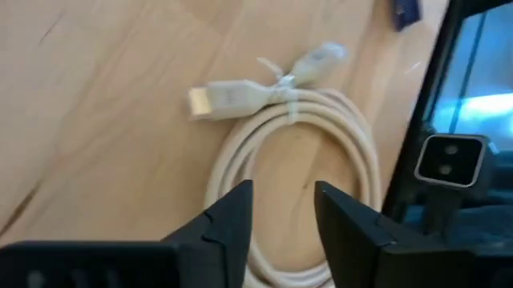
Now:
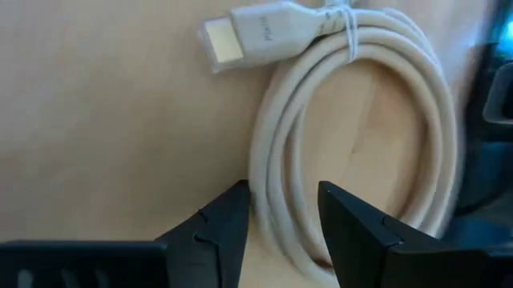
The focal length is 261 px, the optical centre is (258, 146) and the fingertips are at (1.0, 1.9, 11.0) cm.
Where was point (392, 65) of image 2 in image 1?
[324, 128]
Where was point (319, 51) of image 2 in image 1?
[268, 114]
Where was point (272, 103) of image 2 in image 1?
[229, 144]
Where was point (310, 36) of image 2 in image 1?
[261, 103]
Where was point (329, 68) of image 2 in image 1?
[275, 125]
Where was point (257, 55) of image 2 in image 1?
[222, 112]
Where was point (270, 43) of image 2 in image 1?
[231, 105]
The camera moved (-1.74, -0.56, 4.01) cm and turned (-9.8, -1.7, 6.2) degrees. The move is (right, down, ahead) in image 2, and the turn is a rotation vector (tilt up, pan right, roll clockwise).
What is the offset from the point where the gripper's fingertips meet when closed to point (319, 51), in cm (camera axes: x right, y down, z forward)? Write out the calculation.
Match in image 1: (268, 114)
Lens distortion: small
Without the rotation = (268, 114) rotated by (9.8, 1.7, -6.2) degrees = (270, 66)
Shift in x = 270 - 319 = -49 px
Pixels from centre = 270 - 258 = 12 px
Depth = (focal length · move right - pixels from centre · move ahead) / shift = (261 · (-1.74) - 12 · 4.01) / (-49) = (-454.14 - 48.12) / (-49) = -502.26 / (-49) = 10.3 cm
Right of the camera = (x - centre x) · depth / focal length = (319 - 258) · 10.3 / 261 = 2.4 cm
Down from the camera = (y - centre y) · depth / focal length = (51 - 146) · 10.3 / 261 = -3.7 cm
From the fingertips = (right, down, depth) - fingertips = (2.4, -3.7, 10.3) - (1.0, 1.9, 11.0) = (1.4, -5.6, -0.7) cm
Would closing now pinch that exact spot? no
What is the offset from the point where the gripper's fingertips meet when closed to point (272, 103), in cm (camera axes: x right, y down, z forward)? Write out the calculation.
Match in image 1: (229, 144)
Lens distortion: small
Without the rotation = (229, 144) rotated by (9.8, 1.7, -6.2) degrees = (234, 102)
Shift in x = 234 - 272 = -38 px
Pixels from centre = 234 - 258 = -24 px
Depth = (focal length · move right - pixels from centre · move ahead) / shift = (261 · (-1.74) - (-24) · 4.01) / (-38) = (-454.14 - (-96.24)) / (-38) = -357.9 / (-38) = 9.4 cm
Right of the camera = (x - centre x) · depth / focal length = (272 - 258) · 9.4 / 261 = 0.5 cm
Down from the camera = (y - centre y) · depth / focal length = (103 - 146) · 9.4 / 261 = -1.5 cm
From the fingertips = (right, down, depth) - fingertips = (0.5, -1.5, 9.4) - (1.0, 1.9, 11.0) = (-0.5, -3.4, -1.6) cm
Would closing now pinch that exact spot? no
